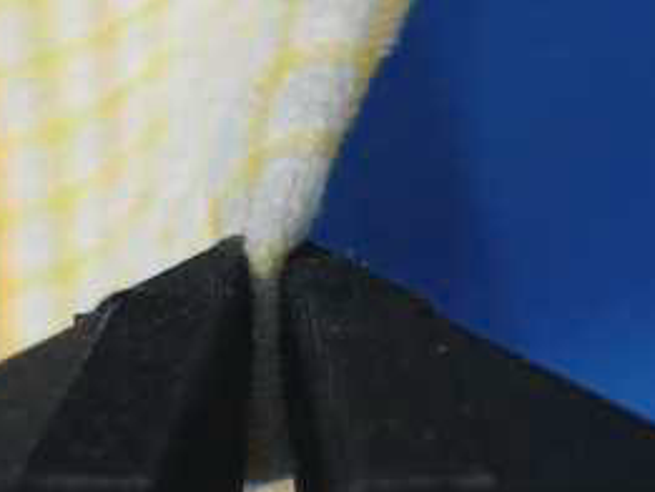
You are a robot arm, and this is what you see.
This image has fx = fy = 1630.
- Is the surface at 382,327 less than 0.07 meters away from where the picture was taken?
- No
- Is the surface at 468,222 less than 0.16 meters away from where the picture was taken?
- No
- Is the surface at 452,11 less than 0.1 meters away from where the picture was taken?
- No
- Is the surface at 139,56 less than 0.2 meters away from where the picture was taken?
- No
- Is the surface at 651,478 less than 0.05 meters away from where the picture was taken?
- No
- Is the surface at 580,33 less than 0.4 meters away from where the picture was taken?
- Yes
